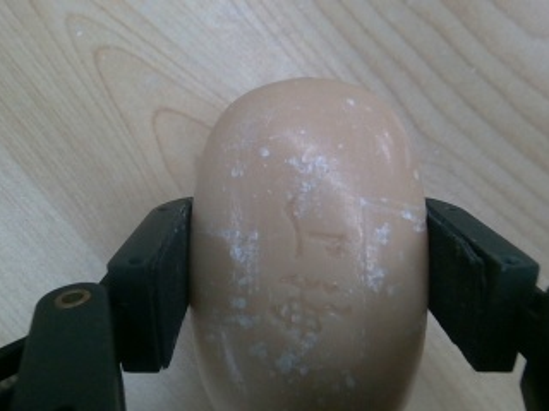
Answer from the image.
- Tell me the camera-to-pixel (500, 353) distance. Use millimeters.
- Approx. 69mm
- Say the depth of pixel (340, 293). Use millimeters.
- Approx. 68mm
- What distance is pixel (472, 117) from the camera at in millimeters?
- Approx. 129mm
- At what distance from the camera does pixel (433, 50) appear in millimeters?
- Approx. 130mm
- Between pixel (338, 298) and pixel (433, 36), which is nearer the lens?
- Pixel (338, 298)
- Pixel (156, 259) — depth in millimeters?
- Approx. 67mm
